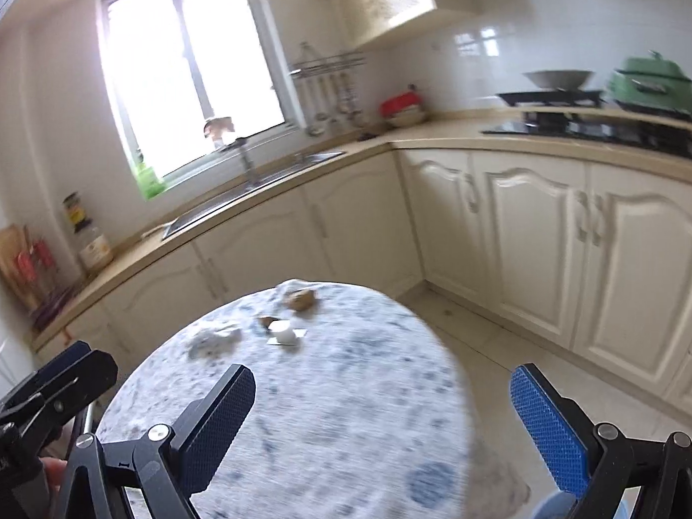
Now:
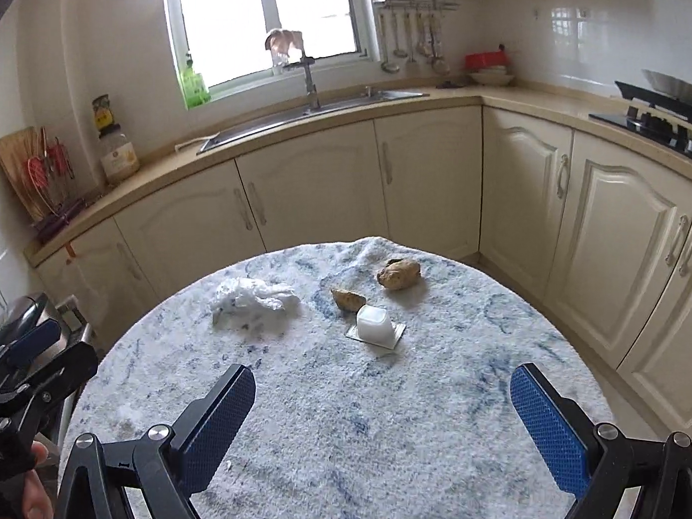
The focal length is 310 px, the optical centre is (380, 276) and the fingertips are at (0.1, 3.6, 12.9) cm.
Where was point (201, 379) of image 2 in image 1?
[184, 390]
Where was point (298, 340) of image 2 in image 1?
[240, 353]
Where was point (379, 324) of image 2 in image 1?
[284, 331]
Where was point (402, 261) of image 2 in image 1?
[302, 290]
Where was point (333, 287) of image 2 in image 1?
[260, 316]
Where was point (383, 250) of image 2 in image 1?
[295, 287]
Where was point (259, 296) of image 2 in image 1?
[215, 330]
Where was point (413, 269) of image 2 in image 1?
[308, 294]
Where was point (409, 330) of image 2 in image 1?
[308, 332]
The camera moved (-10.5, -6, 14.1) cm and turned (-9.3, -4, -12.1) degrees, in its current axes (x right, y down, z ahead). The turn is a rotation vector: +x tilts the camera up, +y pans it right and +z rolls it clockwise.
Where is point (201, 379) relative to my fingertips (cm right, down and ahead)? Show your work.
In image 1: (184, 390)
Lens distortion: noticeable, but triangulation still works here
Without the rotation = (184, 390) rotated by (9.3, 4, 12.1) degrees = (206, 295)
Parallax in y = 295 - 379 = -84 px
Pixels from centre = 295 - 276 = 19 px
Depth = (focal length * move down - pixels from centre * move ahead) / parallax = (310 * (-6) - 19 * 14.1) / (-84) = (-1860 - 267.9) / (-84) = -2127.9 / (-84) = 25.3 cm
Right of the camera ~ -17.4 cm
Down from the camera ~ 10.0 cm
Offset = (right, down, depth) - fingertips = (-17.4, 10.0, 25.3) - (0.1, 3.6, 12.9) = (-17.5, 6.4, 12.4) cm
Would closing now pinch that exact spot? no
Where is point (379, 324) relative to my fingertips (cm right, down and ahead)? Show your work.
In image 1: (284, 331)
Lens distortion: too large to triangulate
Depth ~ 26.5 cm
Right of the camera = (x - centre x) * depth / focal length = (379 - 380) * 26.5 / 310 = -0.1 cm
Down from the camera = (y - centre y) * depth / focal length = (324 - 276) * 26.5 / 310 = 4.1 cm
Offset = (right, down, depth) - fingertips = (-0.1, 4.1, 26.5) - (0.1, 3.6, 12.9) = (-0.2, 0.5, 13.6) cm
Would closing now pinch that exact spot? no
